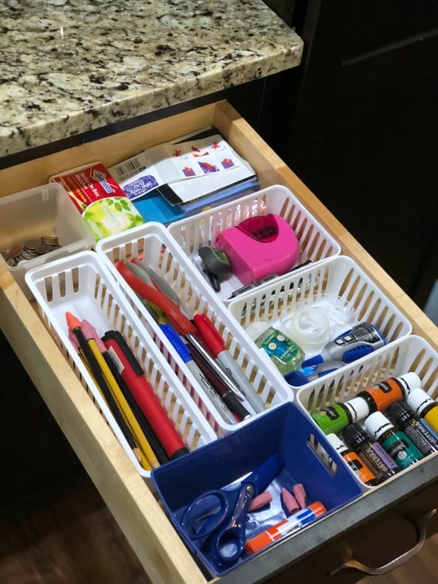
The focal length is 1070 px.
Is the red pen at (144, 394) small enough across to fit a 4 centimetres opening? yes
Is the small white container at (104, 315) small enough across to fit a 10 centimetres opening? yes
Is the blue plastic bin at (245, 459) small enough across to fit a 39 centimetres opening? yes
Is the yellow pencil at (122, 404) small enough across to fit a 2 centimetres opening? yes
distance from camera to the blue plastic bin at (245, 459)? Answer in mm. It's about 1056 millimetres away.
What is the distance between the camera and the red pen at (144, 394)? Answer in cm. Around 105.5 centimetres.
